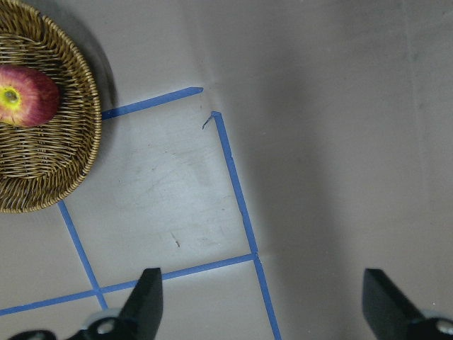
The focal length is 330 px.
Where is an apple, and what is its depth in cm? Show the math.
Position in the image: (29, 93)
Endpoints: (30, 68), (30, 126)
Size in pixels = 126 − 68 = 58 px
Physical size ≈ 6.0 cm
Distance = focal length × physical size ÷ size in pixels = 330 × 6.0 ÷ 58 = 34.1 cm
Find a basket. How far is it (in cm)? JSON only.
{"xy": [47, 159], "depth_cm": 41.8}
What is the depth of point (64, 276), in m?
0.472
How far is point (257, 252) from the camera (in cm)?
45.1
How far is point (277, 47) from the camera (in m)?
0.381
